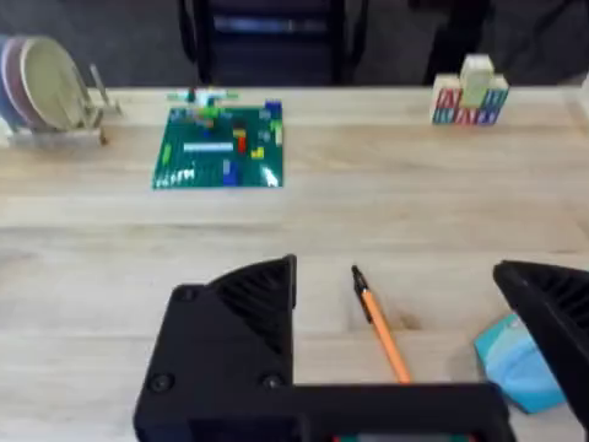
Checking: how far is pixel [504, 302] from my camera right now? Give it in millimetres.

443 millimetres

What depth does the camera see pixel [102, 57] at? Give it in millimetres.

2381 millimetres

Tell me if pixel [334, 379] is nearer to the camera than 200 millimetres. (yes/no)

No

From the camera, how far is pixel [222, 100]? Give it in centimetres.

65.4 centimetres

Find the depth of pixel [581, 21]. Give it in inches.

101.6 inches

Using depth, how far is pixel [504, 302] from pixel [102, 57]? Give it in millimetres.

2480 millimetres

